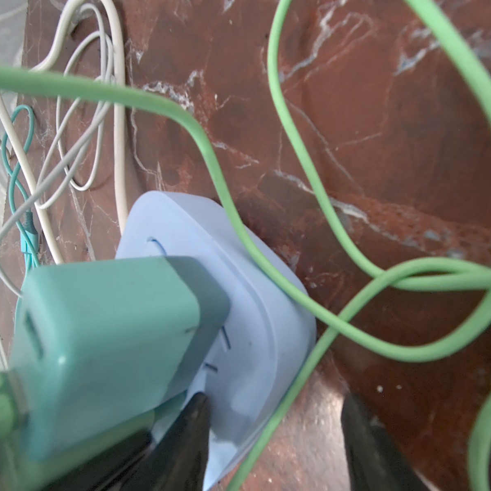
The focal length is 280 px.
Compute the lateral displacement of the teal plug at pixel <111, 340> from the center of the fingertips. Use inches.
Should be 1.4 in to the left.
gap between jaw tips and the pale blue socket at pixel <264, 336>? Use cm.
Roughly 2.8 cm.
